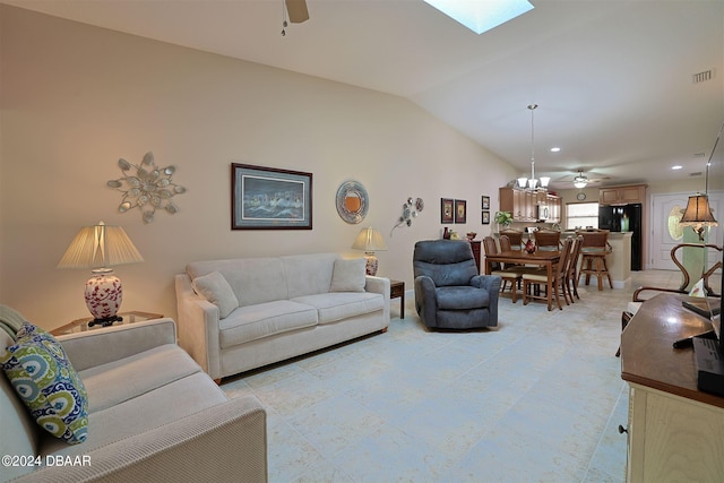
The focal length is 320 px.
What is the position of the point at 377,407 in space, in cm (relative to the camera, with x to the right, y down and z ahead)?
(10, 109, 211)

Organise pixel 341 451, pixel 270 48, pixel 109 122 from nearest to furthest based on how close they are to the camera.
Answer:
1. pixel 341 451
2. pixel 109 122
3. pixel 270 48

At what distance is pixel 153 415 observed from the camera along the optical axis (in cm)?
132

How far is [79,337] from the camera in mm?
1769

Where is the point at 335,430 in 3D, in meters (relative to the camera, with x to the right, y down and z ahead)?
(-0.16, 1.11, 1.89)

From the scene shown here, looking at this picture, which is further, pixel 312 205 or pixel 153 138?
pixel 312 205

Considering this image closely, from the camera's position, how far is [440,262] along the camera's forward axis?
4.12 m

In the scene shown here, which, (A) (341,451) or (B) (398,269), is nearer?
(A) (341,451)

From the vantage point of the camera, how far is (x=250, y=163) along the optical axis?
3521 mm

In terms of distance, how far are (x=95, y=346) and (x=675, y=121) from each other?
295 inches

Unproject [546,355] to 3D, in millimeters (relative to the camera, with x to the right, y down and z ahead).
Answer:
(1674, 1034, 2906)

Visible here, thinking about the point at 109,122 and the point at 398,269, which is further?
the point at 398,269

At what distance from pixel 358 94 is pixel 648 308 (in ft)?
13.2

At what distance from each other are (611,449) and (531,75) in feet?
14.0

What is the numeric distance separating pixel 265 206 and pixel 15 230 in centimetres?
196

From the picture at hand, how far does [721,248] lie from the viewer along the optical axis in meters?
1.24

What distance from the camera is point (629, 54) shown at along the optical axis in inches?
146

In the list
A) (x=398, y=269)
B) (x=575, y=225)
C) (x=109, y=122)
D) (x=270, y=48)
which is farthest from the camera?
(x=575, y=225)

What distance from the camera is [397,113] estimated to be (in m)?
5.06

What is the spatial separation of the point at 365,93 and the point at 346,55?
1.01m

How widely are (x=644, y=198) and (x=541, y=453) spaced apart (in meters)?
9.62

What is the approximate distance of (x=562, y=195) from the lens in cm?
1005

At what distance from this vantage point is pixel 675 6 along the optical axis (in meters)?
3.04
